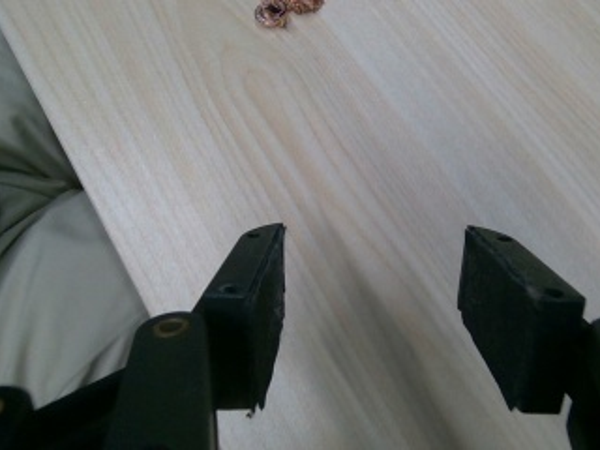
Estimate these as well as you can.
Point column 327, row 90 is how far from the camera?
[A] 8.4 cm
[B] 4.8 cm
[C] 14.6 cm
[C]
what is distance of point column 265, row 190 to the camera
[A] 9.9 cm
[B] 20.5 cm
[C] 6.9 cm
[D] 14.3 cm
[D]
Camera-to-point column 122, row 248 range?
[A] 48.8 cm
[B] 26.7 cm
[C] 14.6 cm
[D] 89.4 cm
[C]
Point column 366, row 381 — depth?
[A] 12.6 cm
[B] 6.5 cm
[A]
Could you check if point column 580, row 75 is closer to the camera than 28 cm?
[A] No
[B] Yes
[B]
If I drew a straight line from point column 113, row 164 to point column 327, row 90, how long would it be?
[A] 8.1 cm
[B] 5.5 cm
[C] 11.9 cm
[A]
depth of point column 113, row 164
[A] 15.2 cm
[B] 60.7 cm
[C] 7.6 cm
[D] 30.4 cm
[A]
